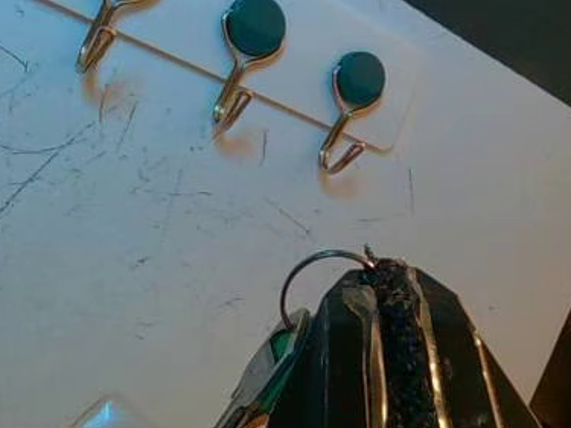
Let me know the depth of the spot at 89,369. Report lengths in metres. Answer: The depth is 0.218 m.
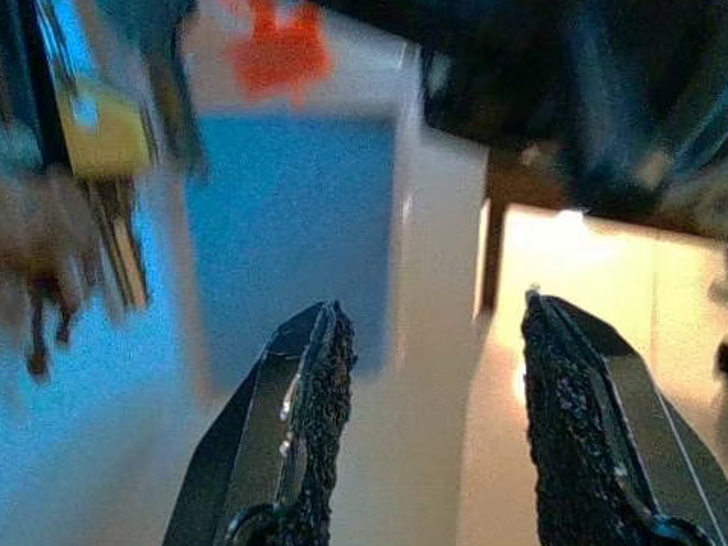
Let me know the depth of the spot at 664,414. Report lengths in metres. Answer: The depth is 0.078 m.
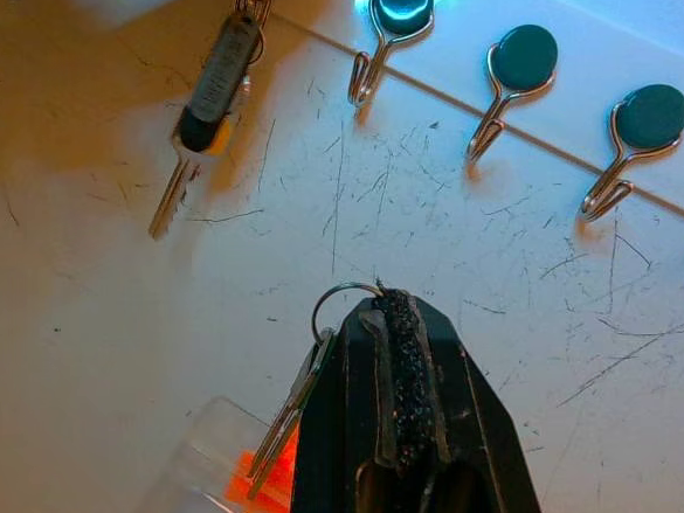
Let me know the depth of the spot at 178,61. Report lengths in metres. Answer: The depth is 0.180 m.
